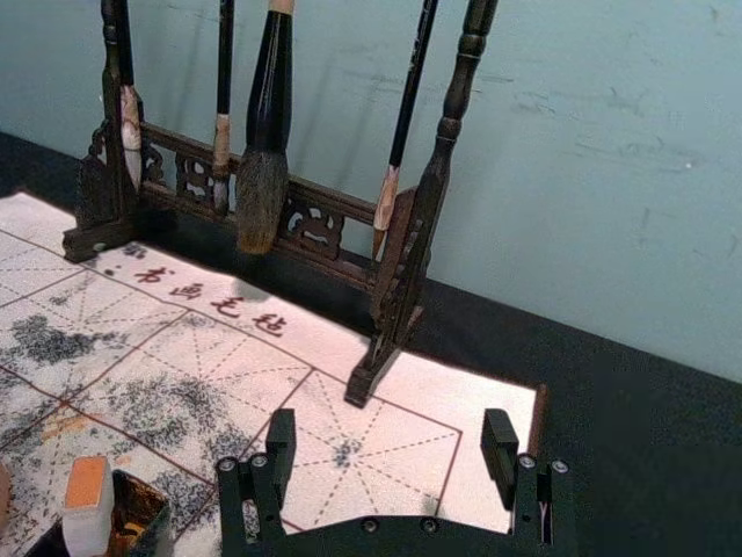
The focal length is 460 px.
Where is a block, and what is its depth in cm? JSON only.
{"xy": [87, 511], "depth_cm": 13.0}
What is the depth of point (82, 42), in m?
0.46
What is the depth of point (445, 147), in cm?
24.0
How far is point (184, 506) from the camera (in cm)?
20.9
